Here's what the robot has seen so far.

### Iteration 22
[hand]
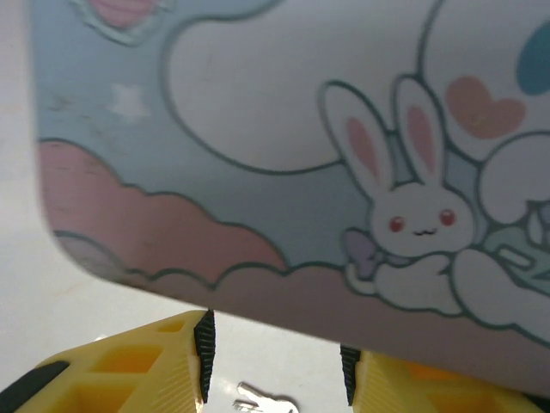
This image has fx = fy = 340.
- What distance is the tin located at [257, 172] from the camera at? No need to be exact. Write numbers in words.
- fifty-one millimetres
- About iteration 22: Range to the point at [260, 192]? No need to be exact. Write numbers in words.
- fifty-two millimetres
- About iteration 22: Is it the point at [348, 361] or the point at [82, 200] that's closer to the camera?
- the point at [82, 200]

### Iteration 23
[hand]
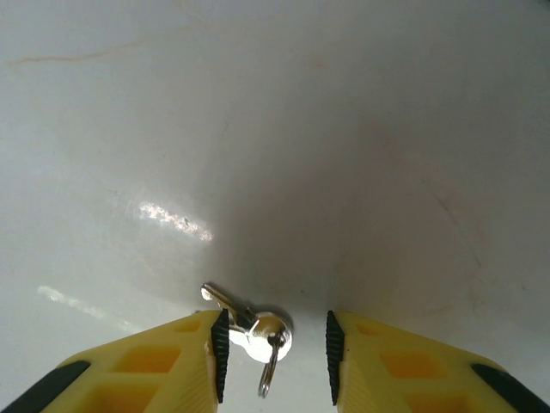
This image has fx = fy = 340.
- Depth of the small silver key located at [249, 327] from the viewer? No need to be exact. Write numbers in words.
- one hundred one millimetres
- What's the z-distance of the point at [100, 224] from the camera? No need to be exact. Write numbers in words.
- one hundred one millimetres
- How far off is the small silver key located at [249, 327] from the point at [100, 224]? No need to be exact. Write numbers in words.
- fifty-four millimetres

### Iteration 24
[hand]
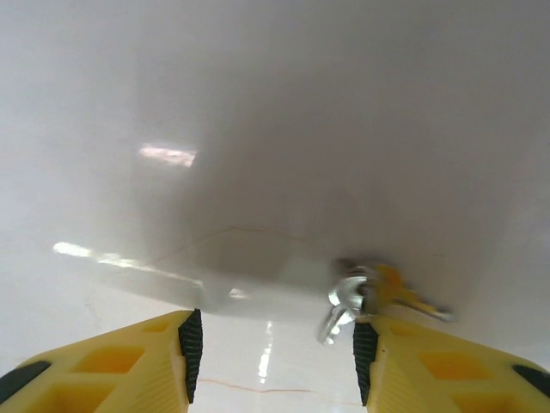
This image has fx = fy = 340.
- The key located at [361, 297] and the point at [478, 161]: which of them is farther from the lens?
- the key located at [361, 297]
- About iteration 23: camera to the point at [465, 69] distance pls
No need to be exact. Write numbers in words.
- seventy-one millimetres
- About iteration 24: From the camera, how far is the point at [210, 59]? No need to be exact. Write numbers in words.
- sixty-five millimetres

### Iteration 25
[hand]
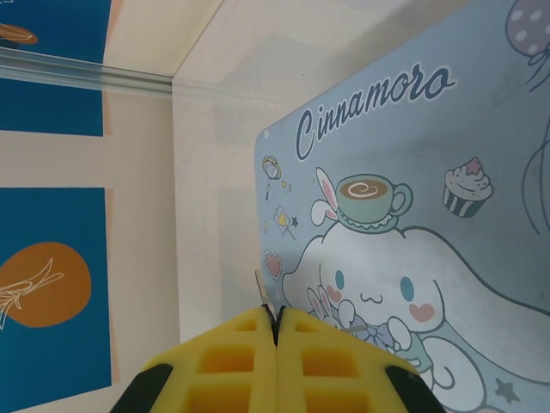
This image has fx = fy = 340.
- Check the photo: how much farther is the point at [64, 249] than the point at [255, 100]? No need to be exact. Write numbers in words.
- two hundred ninety-one millimetres
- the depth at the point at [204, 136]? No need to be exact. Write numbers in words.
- five hundred twenty-eight millimetres
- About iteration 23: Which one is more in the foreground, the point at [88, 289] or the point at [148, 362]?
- the point at [148, 362]
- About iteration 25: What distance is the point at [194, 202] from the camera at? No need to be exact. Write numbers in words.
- five hundred eighty-one millimetres
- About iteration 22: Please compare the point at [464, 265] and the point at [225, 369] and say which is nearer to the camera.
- the point at [464, 265]
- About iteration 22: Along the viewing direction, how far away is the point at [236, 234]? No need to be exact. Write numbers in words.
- fifty-four millimetres
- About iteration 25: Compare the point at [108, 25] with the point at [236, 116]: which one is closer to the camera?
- the point at [236, 116]
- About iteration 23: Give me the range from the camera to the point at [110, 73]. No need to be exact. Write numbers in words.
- eighty-six millimetres
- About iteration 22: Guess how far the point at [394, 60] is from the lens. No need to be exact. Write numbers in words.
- forty-three millimetres
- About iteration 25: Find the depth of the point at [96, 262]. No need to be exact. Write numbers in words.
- six hundred ninety-three millimetres
